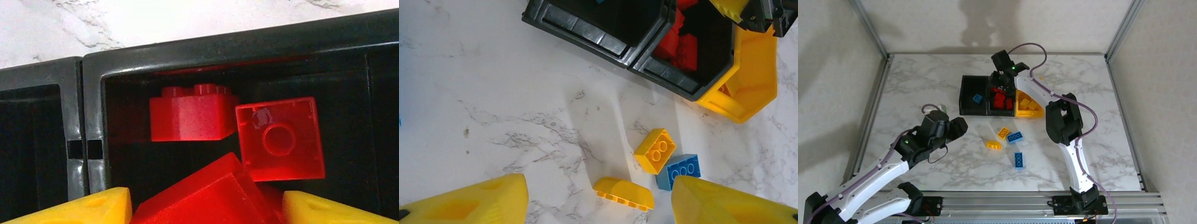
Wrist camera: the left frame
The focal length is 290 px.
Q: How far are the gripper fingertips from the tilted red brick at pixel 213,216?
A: 10 mm.
